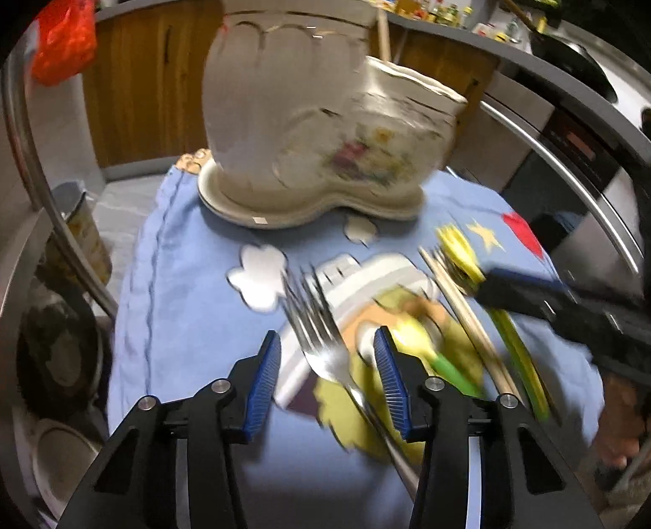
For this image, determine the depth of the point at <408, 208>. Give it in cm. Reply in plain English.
Roughly 19.3 centimeters from the viewpoint.

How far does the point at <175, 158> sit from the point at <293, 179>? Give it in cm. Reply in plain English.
~104.3 centimeters

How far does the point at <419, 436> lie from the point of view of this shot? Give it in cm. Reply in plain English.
The camera is 6.2 centimeters from the point at <419, 436>.

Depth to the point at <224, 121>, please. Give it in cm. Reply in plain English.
Estimated at 10.8 centimeters.

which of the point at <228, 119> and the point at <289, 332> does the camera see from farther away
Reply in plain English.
I think the point at <289, 332>.

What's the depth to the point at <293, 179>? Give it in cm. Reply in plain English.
I'd say 14.0 centimeters.

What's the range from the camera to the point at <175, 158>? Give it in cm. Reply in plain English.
I'd say 89.0 centimeters.

